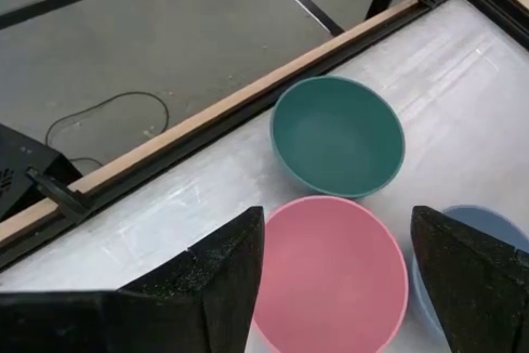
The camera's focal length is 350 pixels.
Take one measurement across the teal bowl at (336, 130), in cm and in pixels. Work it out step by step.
Real size: about 15.2 cm
Opposite edges: (271, 123), (404, 150)
Size in pixels = sqrt((404 - 271)^2 + (150 - 123)^2) = 136 px
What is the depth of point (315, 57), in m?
0.50
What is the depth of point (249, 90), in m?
0.46
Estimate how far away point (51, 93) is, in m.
1.15
